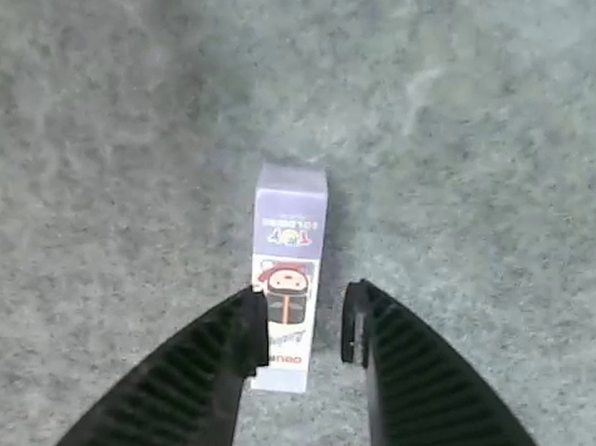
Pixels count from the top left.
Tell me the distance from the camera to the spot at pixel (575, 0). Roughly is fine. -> 0.12 metres
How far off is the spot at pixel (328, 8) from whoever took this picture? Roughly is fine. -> 0.12 metres
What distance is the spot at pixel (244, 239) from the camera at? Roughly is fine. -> 0.15 metres
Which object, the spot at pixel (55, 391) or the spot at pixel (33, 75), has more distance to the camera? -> the spot at pixel (55, 391)
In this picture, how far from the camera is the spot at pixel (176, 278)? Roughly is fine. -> 0.15 metres
